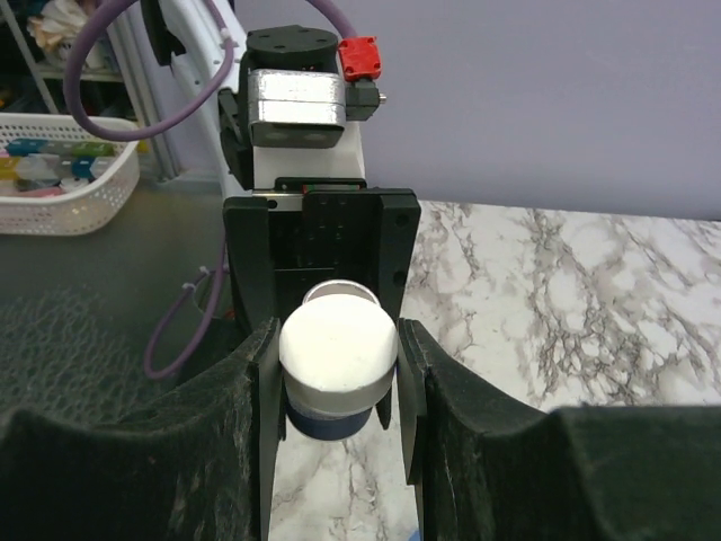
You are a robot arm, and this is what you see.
The distance from the camera to the surface at (112, 106) is 250.8cm.
Measured in 3D, the distance from the surface at (534, 349) to the surface at (121, 291) is 54.2cm.
The camera is separated from the surface at (640, 124) by 68.4cm.
From the viewpoint of this photo, the surface at (421, 472) is 8.4cm away.
Along the camera's viewing axis, the surface at (121, 291) is 59.1cm out.
The camera's distance to the surface at (495, 225) comes out to 71.6cm.
Of the surface at (519, 241) and the surface at (534, 349), the camera is closer to the surface at (534, 349).
